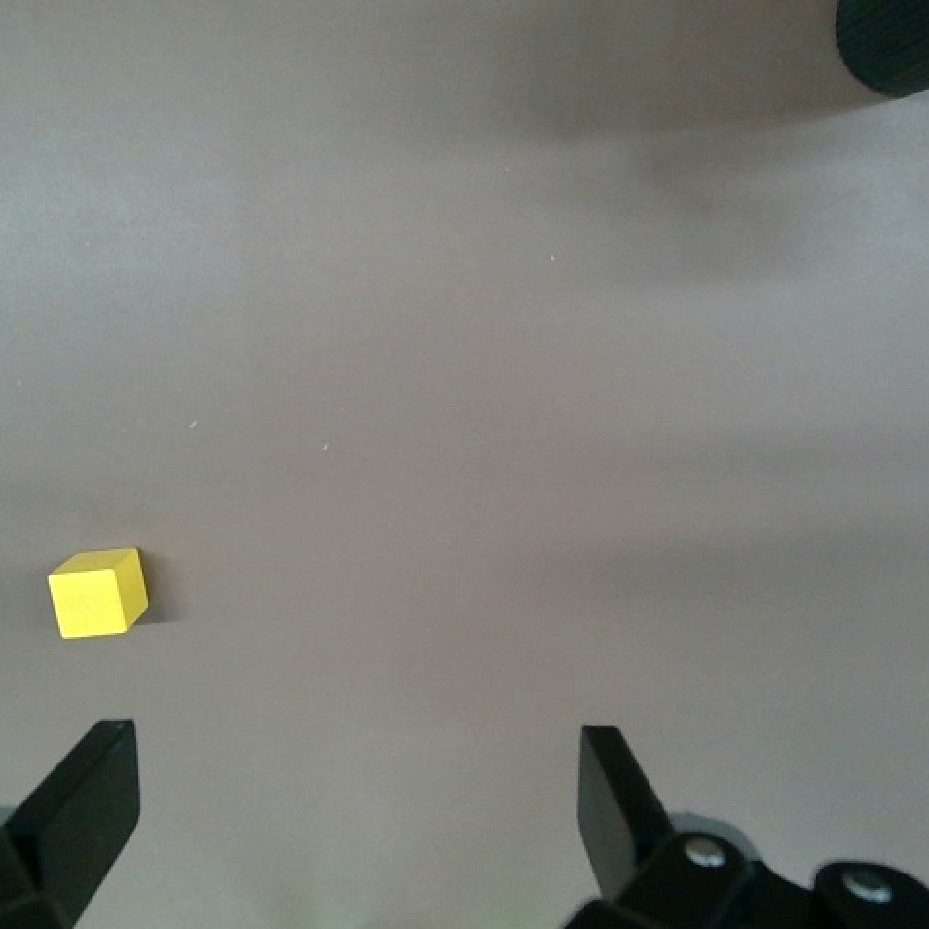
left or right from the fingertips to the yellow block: Left.
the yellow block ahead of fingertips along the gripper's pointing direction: 366 mm.
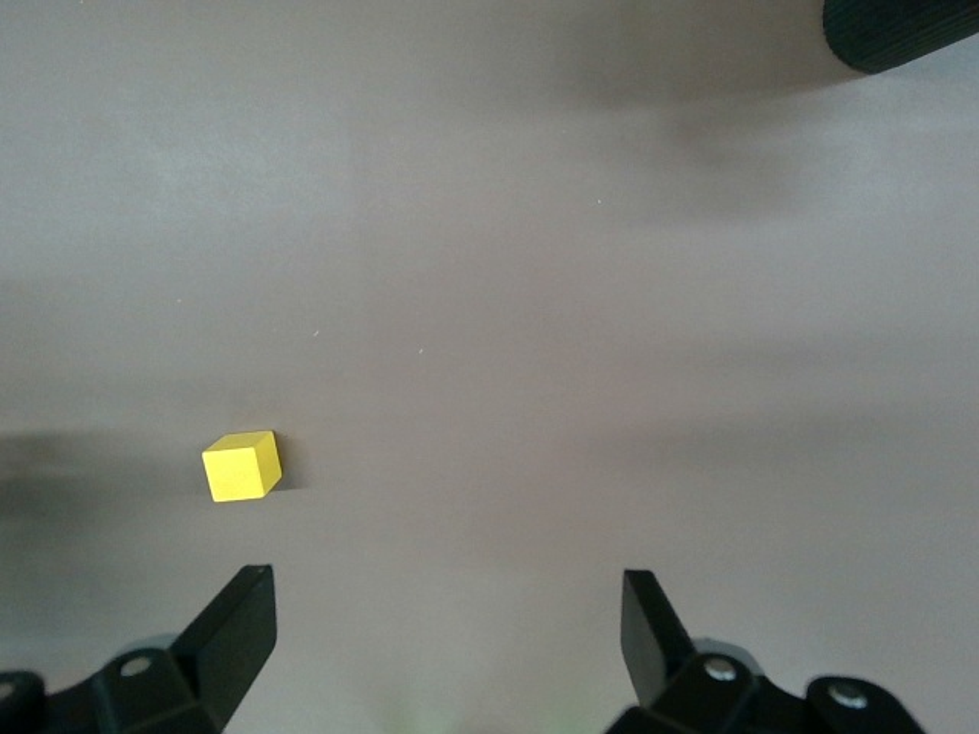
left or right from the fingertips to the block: Left.
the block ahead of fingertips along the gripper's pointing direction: 365 mm.
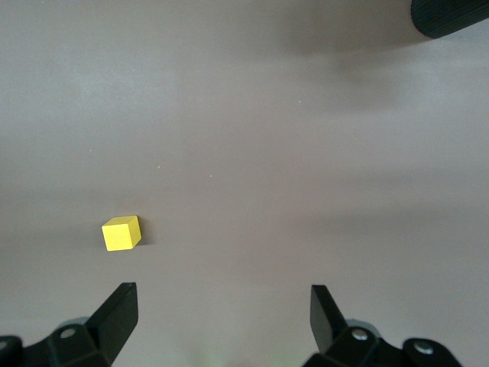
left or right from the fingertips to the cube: Left.
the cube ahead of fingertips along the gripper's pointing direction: 365 mm.
